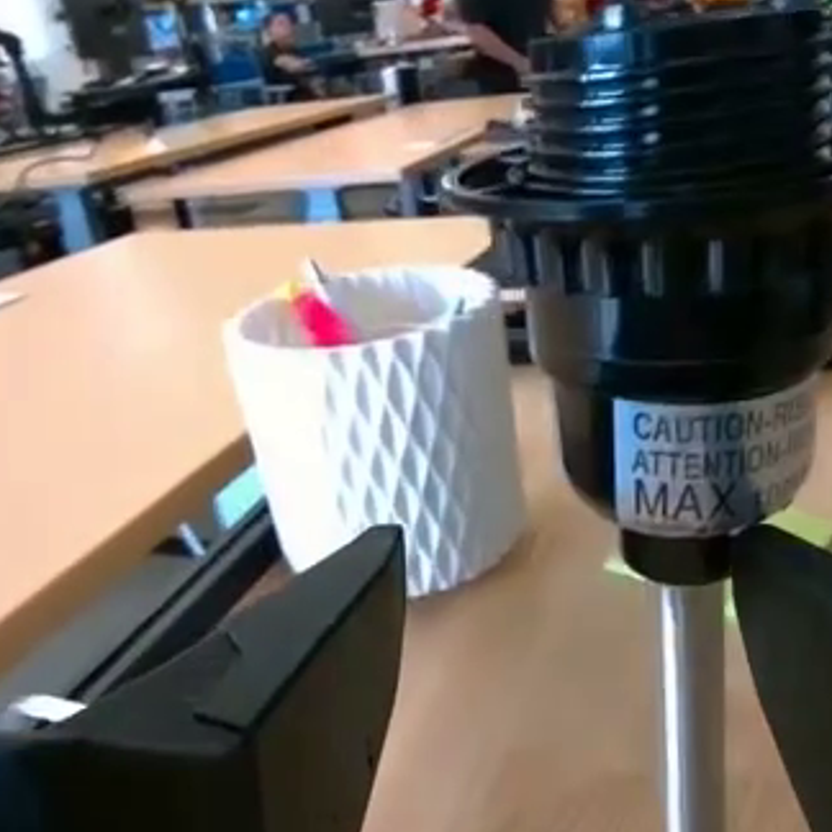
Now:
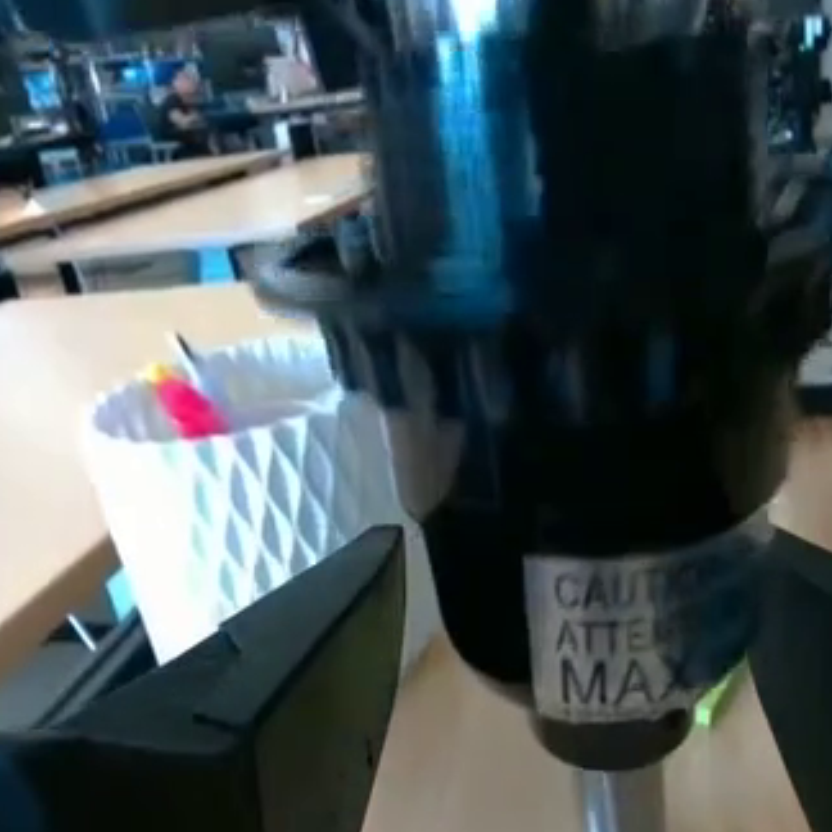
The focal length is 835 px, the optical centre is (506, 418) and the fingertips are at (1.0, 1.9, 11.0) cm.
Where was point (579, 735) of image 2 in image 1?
[647, 545]
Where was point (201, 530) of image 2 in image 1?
[329, 429]
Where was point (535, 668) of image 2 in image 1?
[617, 488]
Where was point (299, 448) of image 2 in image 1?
[415, 360]
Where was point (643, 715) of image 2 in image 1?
[694, 531]
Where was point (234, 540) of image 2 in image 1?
[356, 437]
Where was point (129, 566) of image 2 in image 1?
[261, 462]
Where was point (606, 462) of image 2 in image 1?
[669, 331]
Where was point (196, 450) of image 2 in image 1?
[328, 357]
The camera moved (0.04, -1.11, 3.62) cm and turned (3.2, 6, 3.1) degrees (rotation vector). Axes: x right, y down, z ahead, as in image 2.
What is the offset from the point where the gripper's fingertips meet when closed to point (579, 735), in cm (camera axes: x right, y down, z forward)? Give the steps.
In image 1: (647, 545)
Lens distortion: small
Corrected for the turn = (647, 545) rotated by (-3.2, -6, -3.1) degrees = (567, 586)
Disparity in y = 586 − 735 = -149 px
Pixels from centre = 586 − 418 = 168 px
Depth = (focal length × move down − pixels from centre × move ahead) / disparity = (835 × (-1.11) − 168 × 3.62) / (-149) = (-926.85 − 608.16) / (-149) = -1535.01 / (-149) = 10.3 cm
Right of the camera = (x − centre x) × depth / focal length = (579 − 506) × 10.3 / 835 = 0.9 cm
Down from the camera = (y − centre y) × depth / focal length = (735 − 418) × 10.3 / 835 = 3.9 cm
Offset = (right, down, depth) − fingertips = (0.9, 3.9, 10.3) − (1.0, 1.9, 11.0) = (-0.1, 2.0, -0.7) cm
Would closing now pinch that exact spot? maybe
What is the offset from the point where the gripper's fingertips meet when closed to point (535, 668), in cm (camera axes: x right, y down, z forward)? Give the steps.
In image 1: (617, 488)
Lens distortion: small
Corrected for the turn = (617, 488) rotated by (-3.2, -6, -3.1) degrees = (534, 531)
Disparity in y = 531 − 668 = -137 px
Pixels from centre = 531 − 418 = 113 px
Depth = (focal length × move down − pixels from centre × move ahead) / disparity = (835 × (-1.11) − 113 × 3.62) / (-137) = (-926.85 − 409.06) / (-137) = -1335.91 / (-137) = 9.8 cm
Right of the camera = (x − centre x) × depth / focal length = (535 − 506) × 9.8 / 835 = 0.3 cm
Down from the camera = (y − centre y) × depth / focal length = (668 − 418) × 9.8 / 835 = 2.9 cm
Offset = (right, down, depth) − fingertips = (0.3, 2.9, 9.8) − (1.0, 1.9, 11.0) = (-0.7, 1.0, -1.2) cm
Would closing now pinch that exact spot? yes
